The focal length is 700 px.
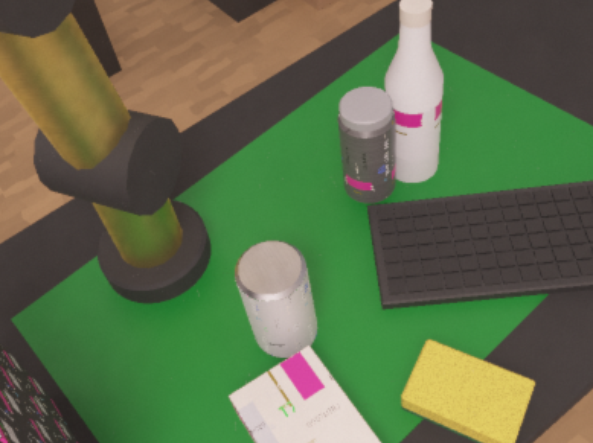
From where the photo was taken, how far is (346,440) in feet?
2.049

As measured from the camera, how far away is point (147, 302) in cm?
77.0

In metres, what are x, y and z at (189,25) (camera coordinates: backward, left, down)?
(-2.399, 0.369, -0.679)

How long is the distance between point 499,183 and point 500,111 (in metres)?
0.115

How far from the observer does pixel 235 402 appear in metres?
0.656

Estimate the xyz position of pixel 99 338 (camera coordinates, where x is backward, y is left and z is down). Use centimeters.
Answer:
(-75.7, 21.3, 12.7)

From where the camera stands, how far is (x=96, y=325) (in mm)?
768

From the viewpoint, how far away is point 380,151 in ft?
2.463

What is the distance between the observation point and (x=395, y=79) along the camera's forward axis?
0.727 m

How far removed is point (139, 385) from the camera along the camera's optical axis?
0.719 meters

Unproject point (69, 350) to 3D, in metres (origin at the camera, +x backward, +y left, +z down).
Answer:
(-0.752, 0.245, 0.140)

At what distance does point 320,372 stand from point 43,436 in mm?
255

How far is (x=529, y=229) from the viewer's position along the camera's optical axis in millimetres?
761

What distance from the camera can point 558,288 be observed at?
72.2 centimetres

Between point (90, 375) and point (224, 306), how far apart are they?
0.516 feet
